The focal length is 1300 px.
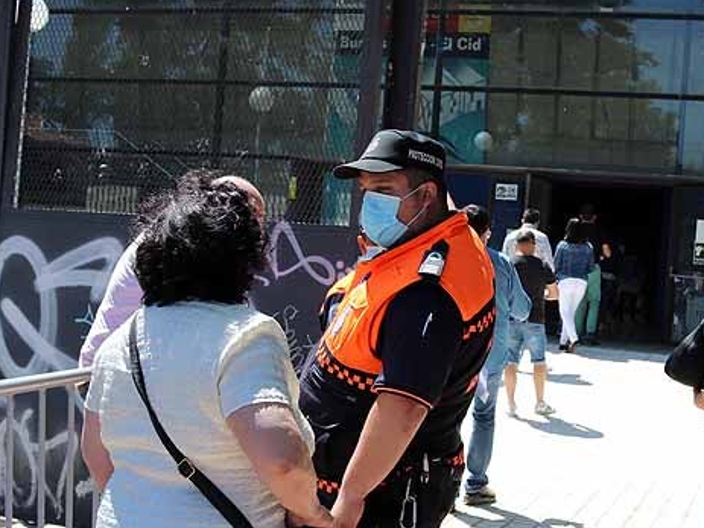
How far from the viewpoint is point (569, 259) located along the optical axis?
608 inches

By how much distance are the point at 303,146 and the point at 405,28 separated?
709mm

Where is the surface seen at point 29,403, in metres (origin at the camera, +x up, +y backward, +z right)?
(-0.70, -6.56, -1.61)

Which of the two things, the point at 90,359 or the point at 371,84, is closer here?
the point at 90,359

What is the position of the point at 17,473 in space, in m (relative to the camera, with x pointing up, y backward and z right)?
(-1.06, -6.61, -1.69)

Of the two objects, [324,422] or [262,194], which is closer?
[324,422]

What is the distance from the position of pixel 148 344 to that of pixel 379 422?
31.0 inches

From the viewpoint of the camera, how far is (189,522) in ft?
9.16

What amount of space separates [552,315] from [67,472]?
15454mm

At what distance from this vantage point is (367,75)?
5885 millimetres

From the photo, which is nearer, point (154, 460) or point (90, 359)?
point (154, 460)

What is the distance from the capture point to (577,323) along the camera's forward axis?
19.2 meters

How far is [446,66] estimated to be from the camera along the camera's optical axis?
2093 cm

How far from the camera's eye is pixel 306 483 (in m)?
2.81

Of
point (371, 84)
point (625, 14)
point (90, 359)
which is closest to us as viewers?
point (90, 359)

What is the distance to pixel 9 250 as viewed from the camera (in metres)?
6.69

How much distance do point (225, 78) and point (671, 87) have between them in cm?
1462

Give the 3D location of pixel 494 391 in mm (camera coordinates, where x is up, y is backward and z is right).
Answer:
(-820, -8289, 918)

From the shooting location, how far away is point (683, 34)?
19627mm

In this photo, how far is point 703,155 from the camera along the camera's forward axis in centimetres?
1973

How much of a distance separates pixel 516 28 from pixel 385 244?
17.0m

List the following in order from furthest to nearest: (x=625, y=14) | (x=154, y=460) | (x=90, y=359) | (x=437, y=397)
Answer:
1. (x=625, y=14)
2. (x=90, y=359)
3. (x=437, y=397)
4. (x=154, y=460)

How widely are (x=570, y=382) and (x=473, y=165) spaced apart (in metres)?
6.79
